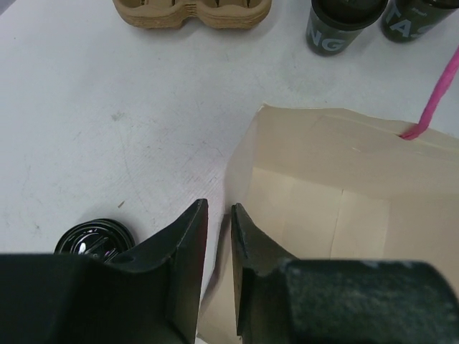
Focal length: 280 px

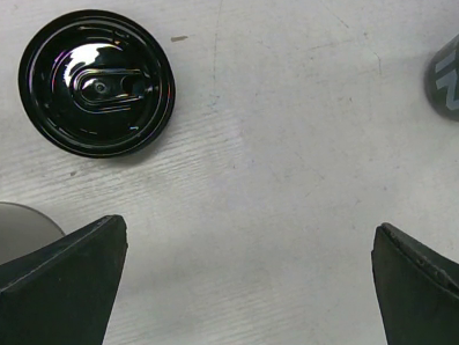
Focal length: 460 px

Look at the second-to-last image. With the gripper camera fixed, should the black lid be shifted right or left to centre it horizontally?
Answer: left
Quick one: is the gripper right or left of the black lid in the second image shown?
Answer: right
